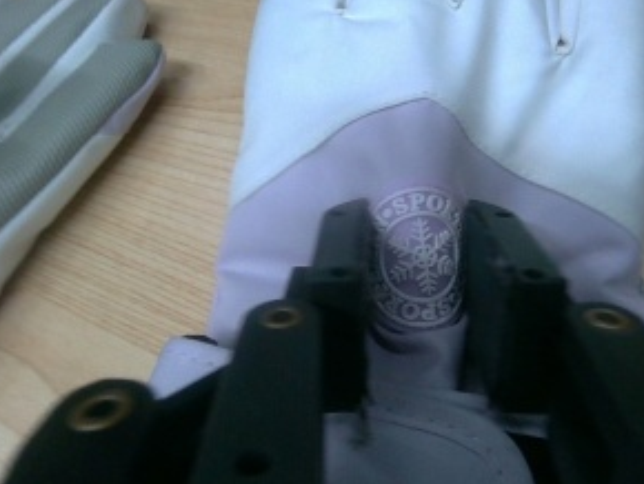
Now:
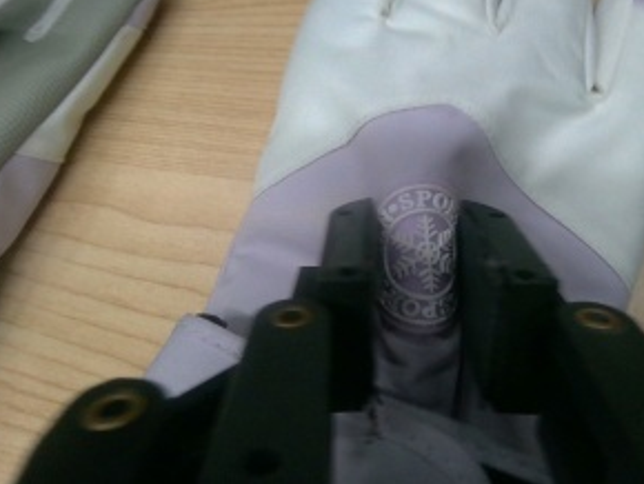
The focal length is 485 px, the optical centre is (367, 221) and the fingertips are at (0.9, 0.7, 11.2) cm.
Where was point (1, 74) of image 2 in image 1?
out of view
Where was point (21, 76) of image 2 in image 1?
out of view
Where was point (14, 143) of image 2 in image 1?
out of view
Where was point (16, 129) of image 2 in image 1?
out of view
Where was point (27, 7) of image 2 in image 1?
[4, 95]
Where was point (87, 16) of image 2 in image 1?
[56, 120]
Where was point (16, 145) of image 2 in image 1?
out of view
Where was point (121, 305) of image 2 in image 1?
out of view
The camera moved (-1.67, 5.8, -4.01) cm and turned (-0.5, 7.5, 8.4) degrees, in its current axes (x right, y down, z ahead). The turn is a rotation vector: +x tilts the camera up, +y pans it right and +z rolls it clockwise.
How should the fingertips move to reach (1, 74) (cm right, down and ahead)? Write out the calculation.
Same point in image 1: out of view, so can't triangulate
Estimated depth ≈ 16.0 cm
Right of the camera ≈ -12.3 cm
Down from the camera ≈ -4.9 cm
Offset = (right, down, depth) - fingertips = (-12.3, -4.9, 16.0) - (0.9, 0.7, 11.2) = (-13.2, -5.6, 4.8) cm
If I closed now, would that point be between the fingertips? no
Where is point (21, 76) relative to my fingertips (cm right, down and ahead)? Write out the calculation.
Same point in image 1: out of view, so can't triangulate
Estimated depth ≈ 16.0 cm
Right of the camera ≈ -11.6 cm
Down from the camera ≈ -4.8 cm
Offset = (right, down, depth) - fingertips = (-11.6, -4.8, 16.0) - (0.9, 0.7, 11.2) = (-12.5, -5.5, 4.8) cm
If I closed now, would that point be between the fingertips? no
